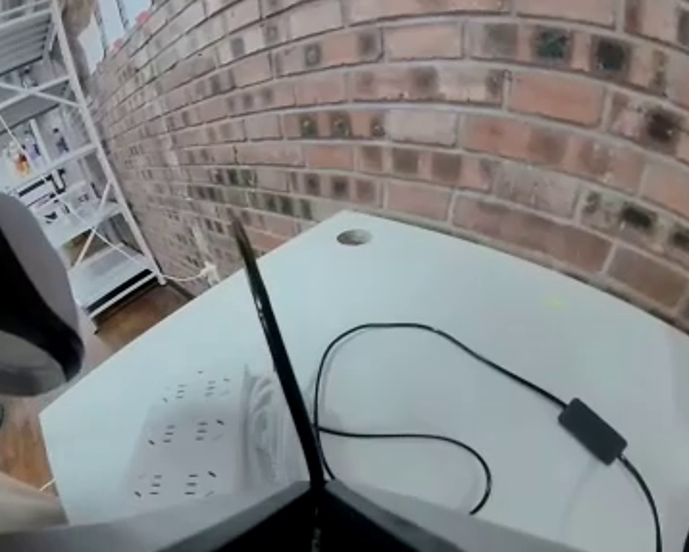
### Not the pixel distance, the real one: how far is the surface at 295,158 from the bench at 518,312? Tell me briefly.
About 51.2 cm.

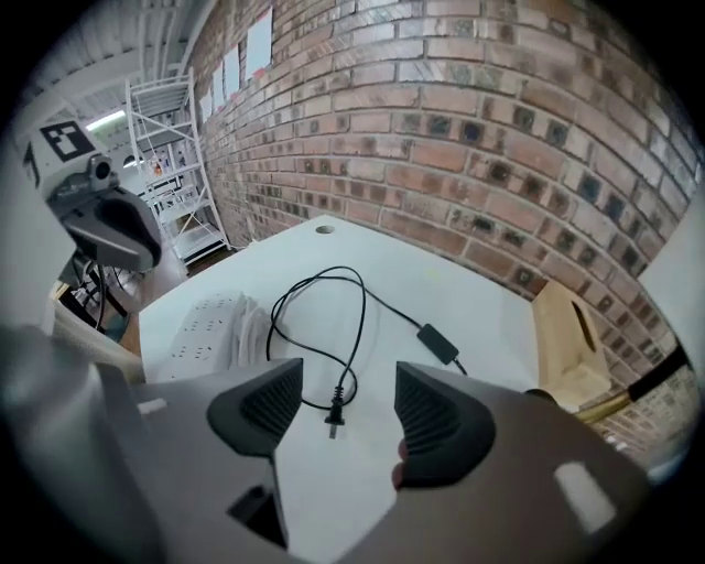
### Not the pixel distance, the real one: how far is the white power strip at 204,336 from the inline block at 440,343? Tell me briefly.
About 31.5 cm.

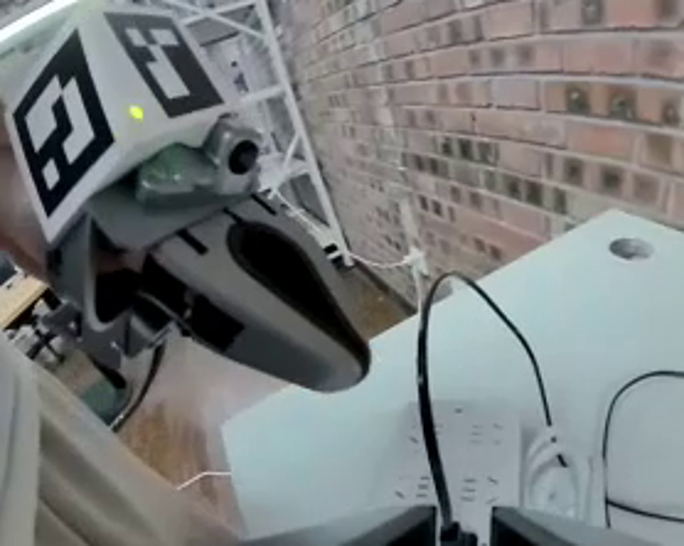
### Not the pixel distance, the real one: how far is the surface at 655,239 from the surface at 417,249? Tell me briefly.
About 90.9 cm.

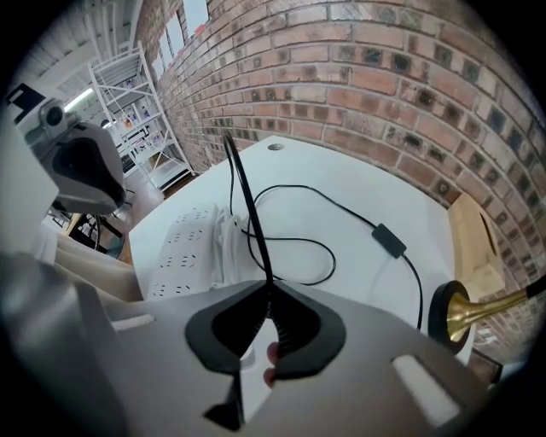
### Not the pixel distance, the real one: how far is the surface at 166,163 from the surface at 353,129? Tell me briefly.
About 275.7 cm.

